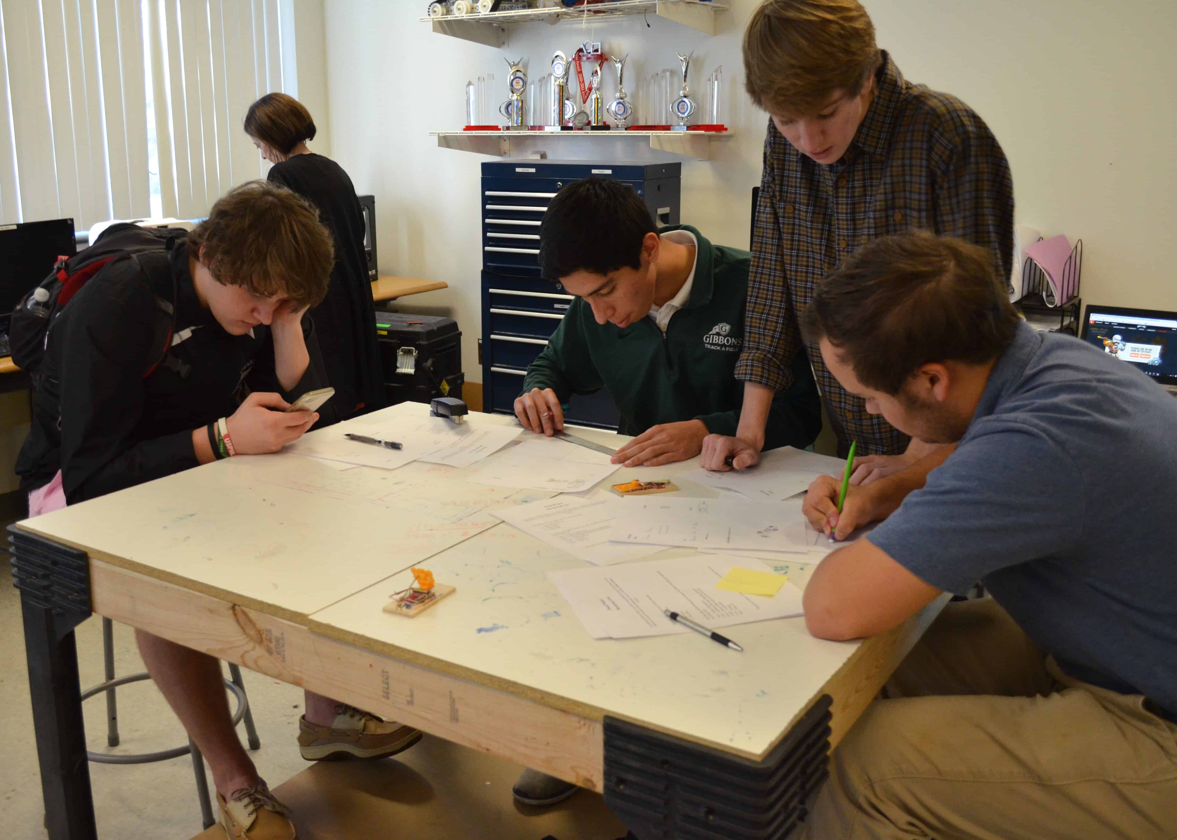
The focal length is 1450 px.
Looking through the camera, the black backpack at [79, 274] is about 2.60m away.
The camera is separated from the brown boat shoe at [353, 737] by 2.81m.
The estimated width of the black backpack at [79, 274] is 0.26m.
From one end to the other, the brown boat shoe at [353, 737] is roughly 0.24m.
A gripper closing on the brown boat shoe at [353, 737] needs an opening of about 0.10m.
